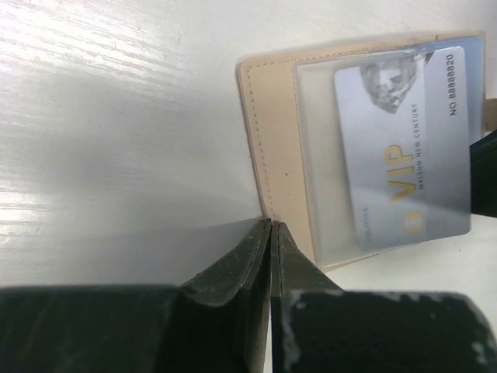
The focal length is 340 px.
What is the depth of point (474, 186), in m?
0.16
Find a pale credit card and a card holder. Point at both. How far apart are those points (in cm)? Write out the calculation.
Pale credit card: at (401, 95), depth ≈ 14.6 cm
Card holder: at (285, 79), depth ≈ 13.9 cm
Gap across the image ≈ 5.1 cm
Depth gap = 14.6 - 13.9 = 0.7 cm
Straight-line distance = √(gap across the image² + depth gap²) = √(5.1² + 0.7²) = 5.1 cm
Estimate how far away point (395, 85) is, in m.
0.15
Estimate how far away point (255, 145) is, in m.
0.14
